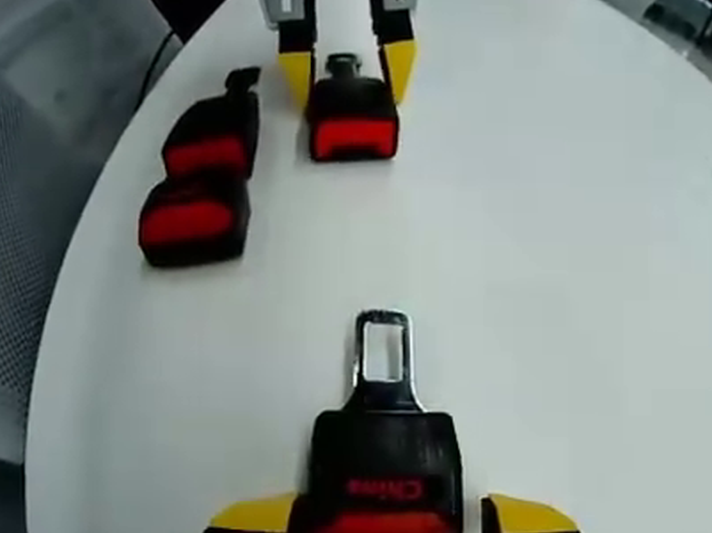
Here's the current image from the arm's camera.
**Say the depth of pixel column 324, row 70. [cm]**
29.4 centimetres

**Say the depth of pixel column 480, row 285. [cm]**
17.3 centimetres

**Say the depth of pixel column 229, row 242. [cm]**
16.5 centimetres

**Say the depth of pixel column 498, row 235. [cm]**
19.3 centimetres

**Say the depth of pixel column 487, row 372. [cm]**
14.8 centimetres

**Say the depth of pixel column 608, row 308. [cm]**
16.9 centimetres

